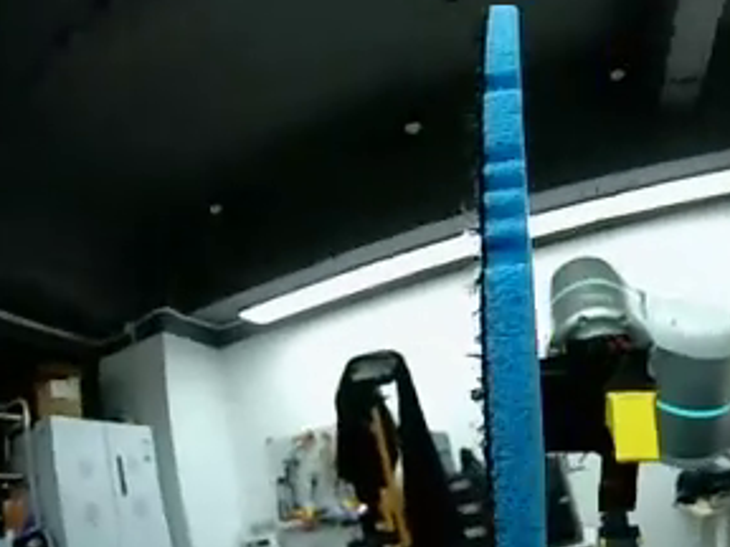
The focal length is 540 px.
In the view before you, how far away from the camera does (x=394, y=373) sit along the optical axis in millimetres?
2499

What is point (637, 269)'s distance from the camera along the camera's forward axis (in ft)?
9.830

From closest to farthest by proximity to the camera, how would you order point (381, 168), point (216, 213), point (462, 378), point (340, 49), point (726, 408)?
1. point (726, 408)
2. point (340, 49)
3. point (462, 378)
4. point (381, 168)
5. point (216, 213)

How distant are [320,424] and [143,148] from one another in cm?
213.1

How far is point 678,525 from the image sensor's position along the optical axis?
2.424 m

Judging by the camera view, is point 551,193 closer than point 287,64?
No

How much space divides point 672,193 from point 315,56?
2143 mm

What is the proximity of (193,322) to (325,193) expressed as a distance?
53.86 inches

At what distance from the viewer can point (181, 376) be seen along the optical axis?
140.04 inches

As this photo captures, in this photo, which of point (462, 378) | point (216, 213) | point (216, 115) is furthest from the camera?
point (216, 213)

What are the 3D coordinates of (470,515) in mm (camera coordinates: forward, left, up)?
(2517, -500, -1240)

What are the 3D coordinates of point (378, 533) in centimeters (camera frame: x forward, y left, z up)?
(265.6, -1.7, -137.7)

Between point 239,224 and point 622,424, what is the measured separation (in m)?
3.832

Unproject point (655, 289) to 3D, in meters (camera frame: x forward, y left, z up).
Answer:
(2.913, -1.744, -0.065)

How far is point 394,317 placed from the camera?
3.597 m

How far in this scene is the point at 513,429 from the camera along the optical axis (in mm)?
67

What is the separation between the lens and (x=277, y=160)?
3.432 metres

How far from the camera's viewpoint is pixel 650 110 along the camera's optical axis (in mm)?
2936

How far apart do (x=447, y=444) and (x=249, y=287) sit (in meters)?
1.751

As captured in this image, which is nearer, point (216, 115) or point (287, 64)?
point (287, 64)

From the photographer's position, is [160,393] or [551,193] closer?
[551,193]

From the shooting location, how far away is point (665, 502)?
8.200 feet

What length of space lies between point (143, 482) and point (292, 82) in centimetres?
243.9
